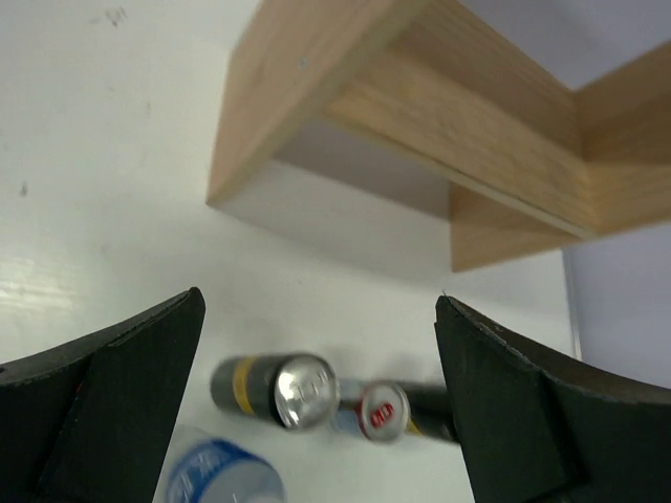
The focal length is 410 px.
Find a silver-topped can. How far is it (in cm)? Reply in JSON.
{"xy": [373, 411], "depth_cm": 34.3}
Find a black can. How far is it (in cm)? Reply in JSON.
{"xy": [289, 392], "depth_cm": 29.2}
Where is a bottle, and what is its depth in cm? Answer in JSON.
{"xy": [206, 468], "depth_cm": 25.2}
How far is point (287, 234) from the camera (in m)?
0.490
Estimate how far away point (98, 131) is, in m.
0.397
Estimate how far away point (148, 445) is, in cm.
10.7
